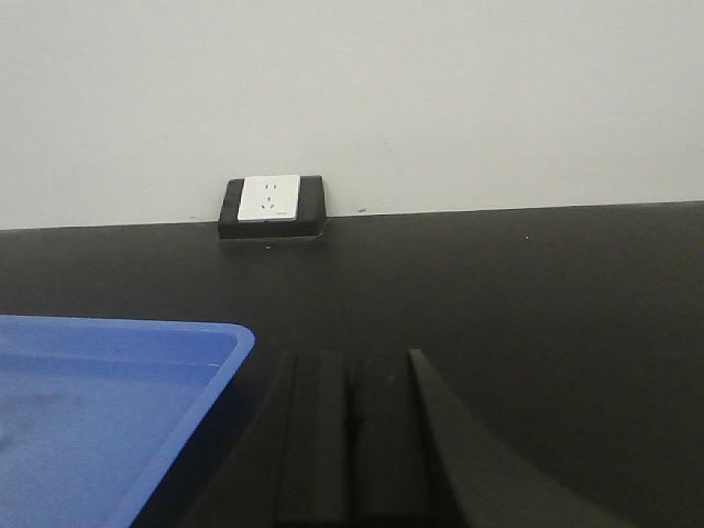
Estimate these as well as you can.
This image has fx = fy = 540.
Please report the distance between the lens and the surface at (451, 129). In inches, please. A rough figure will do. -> 31 in.
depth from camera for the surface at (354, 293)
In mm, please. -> 585 mm.
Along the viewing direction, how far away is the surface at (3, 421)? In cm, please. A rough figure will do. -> 42 cm.
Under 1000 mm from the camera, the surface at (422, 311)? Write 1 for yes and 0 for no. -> 1
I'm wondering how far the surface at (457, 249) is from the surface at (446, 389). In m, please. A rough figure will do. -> 0.59 m.
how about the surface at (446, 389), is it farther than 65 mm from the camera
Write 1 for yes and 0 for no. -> 1
